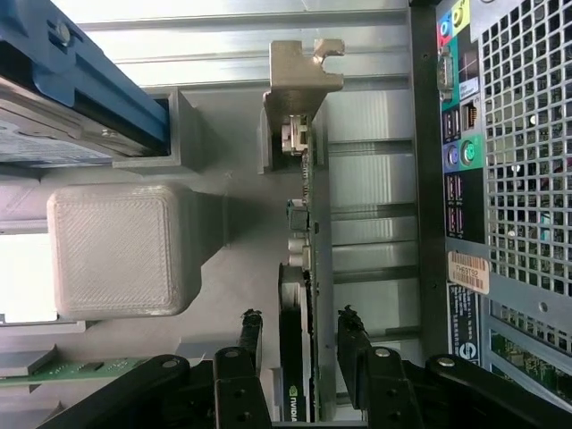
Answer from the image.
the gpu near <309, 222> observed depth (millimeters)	139
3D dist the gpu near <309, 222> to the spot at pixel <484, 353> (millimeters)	150
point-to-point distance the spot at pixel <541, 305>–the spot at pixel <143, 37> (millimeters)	246
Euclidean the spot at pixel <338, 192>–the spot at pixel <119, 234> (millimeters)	164
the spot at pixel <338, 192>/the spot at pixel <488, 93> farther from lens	spot at pixel <338, 192>
